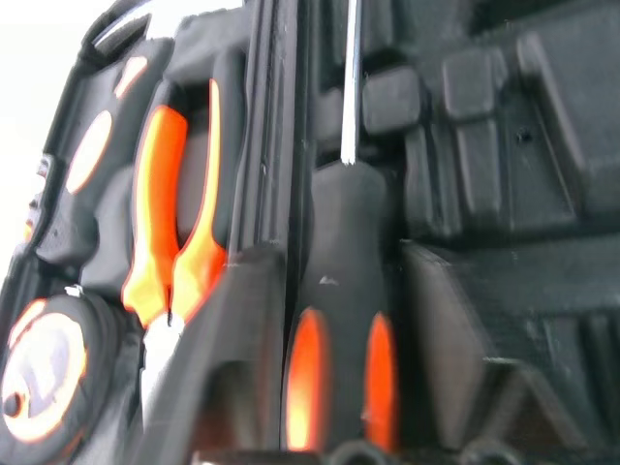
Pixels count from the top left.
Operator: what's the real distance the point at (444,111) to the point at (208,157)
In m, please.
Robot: Going straight from the point at (444,111) to the point at (208,157) covers 0.076 metres.
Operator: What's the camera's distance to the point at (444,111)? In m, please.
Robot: From the viewpoint of this photo, the point at (444,111) is 0.100 metres away.
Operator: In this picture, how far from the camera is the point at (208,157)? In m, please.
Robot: The depth at the point at (208,157) is 0.130 metres.
